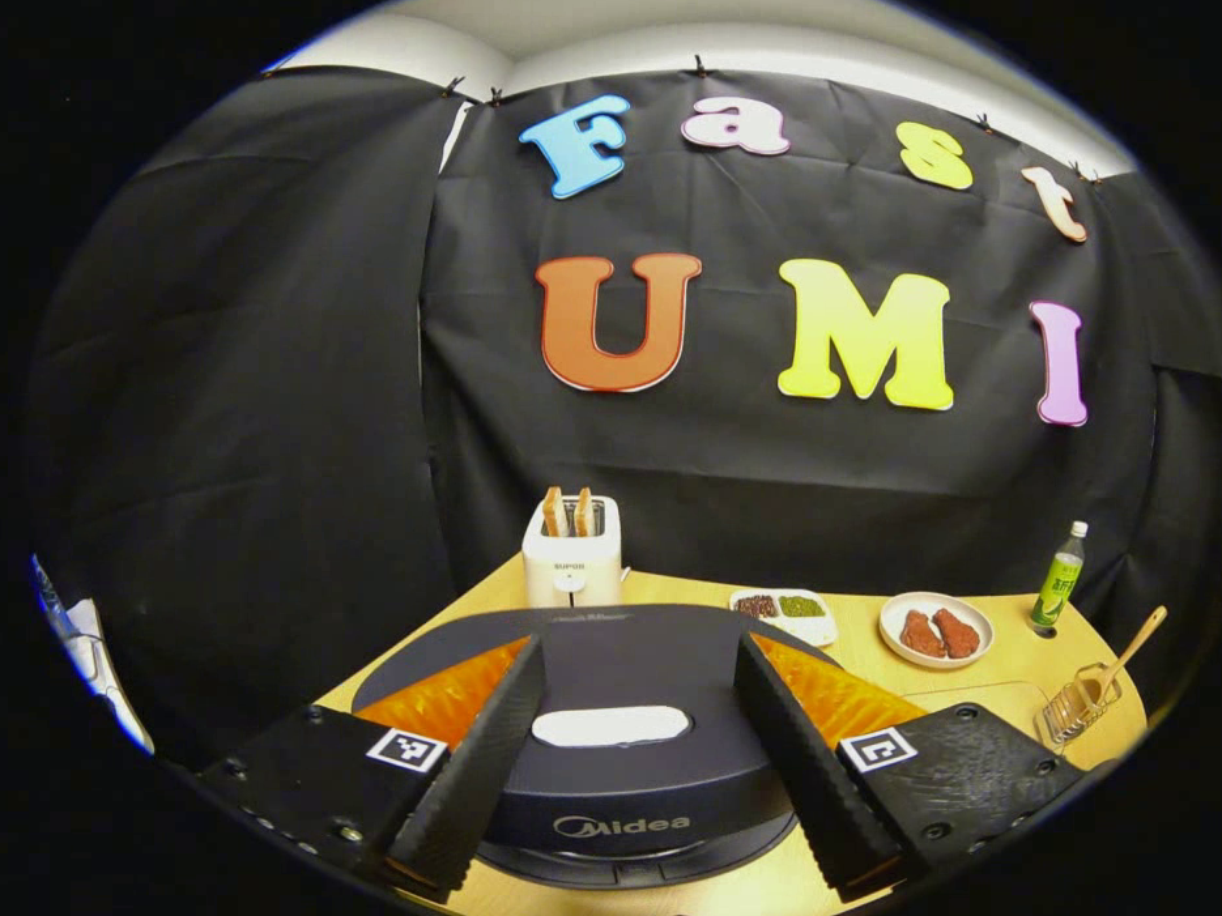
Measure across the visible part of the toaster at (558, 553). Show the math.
Actual size ≈ 11.5 cm
Edges: (523, 556), (621, 549)
Size in the image = √((621 − 523)² + (556 − 549)²) = 98 px
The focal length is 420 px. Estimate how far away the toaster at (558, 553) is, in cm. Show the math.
Distance from the camera = focal length × actual size ÷ size in the image = 420 × 11.5 ÷ 98 = 49.3 cm
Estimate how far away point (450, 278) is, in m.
0.696
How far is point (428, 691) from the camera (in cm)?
9.5
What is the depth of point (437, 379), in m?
0.761
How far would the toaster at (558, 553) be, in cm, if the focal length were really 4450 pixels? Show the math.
Distance from the camera = focal length × actual size ÷ size in the image = 4450 × 11.5 ÷ 98 = 522.2 cm
